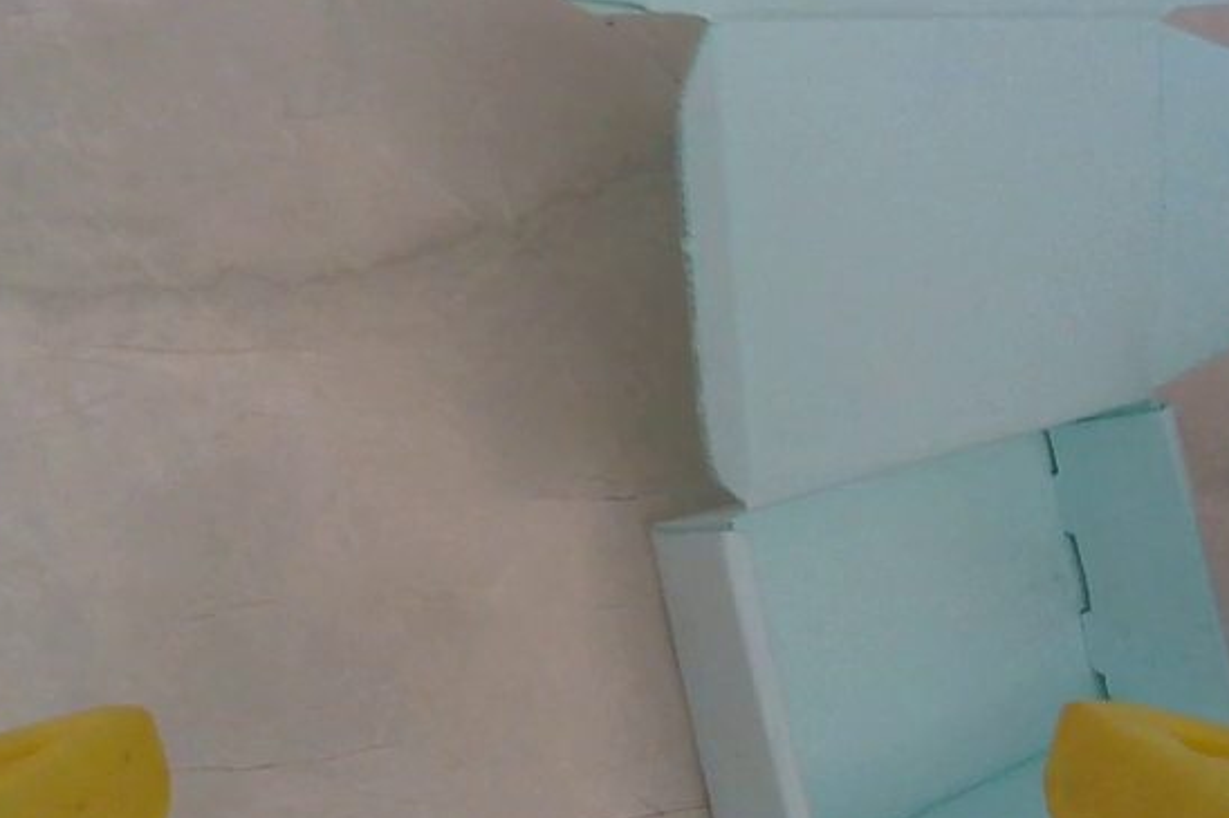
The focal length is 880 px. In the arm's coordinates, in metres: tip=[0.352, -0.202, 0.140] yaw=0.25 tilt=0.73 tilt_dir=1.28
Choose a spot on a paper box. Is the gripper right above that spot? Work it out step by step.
Paper box: pixel (992, 202)
Going straight down, the gripper lands at: (379, 649)
Error right in the picture ≈ 0.125 m
Error up in the picture ≈ 0.102 m
Picture right, in the arm's axes = (cos(yaw), sin(yaw)) = (cos(0.25), sin(0.25)) = (0.969, 0.247)
Picture up, in the arm's axes = (-sin(yaw), cos(yaw)) = (-0.247, 0.969)
Move = error right · picture right + error up · picture up = 0.125 · (0.969, 0.247) + 0.102 · (-0.247, 0.969) = (0.096, 0.130) m
Goal = tip + move = (0.352, -0.202) + (0.096, 0.130) = (0.448, -0.072) m
Length of the move = √(0.096² + 0.130²) = 0.162 m
Lined up (within 0.02 m)? 0.162 ≥ 0.02, so no
